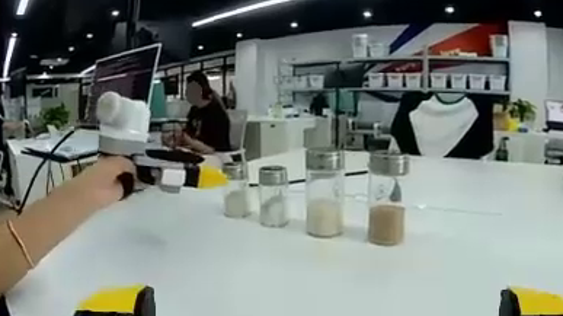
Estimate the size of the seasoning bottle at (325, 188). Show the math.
True size ≈ 12.5 cm
Edge pixels: (325, 149), (325, 236)
Apparent size = 236 - 149 = 87 px
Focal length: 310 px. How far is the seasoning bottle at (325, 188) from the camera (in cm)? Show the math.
Depth = focal length · true size / apparent size = 310 · 12.5 / 87 = 44.5 cm
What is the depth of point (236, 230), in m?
0.448
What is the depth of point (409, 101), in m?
1.348
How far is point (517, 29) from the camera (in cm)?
407.3
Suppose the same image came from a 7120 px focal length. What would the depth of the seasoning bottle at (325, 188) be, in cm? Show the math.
Depth = focal length · true size / apparent size = 7120 · 12.5 / 87 = 1023.0 cm
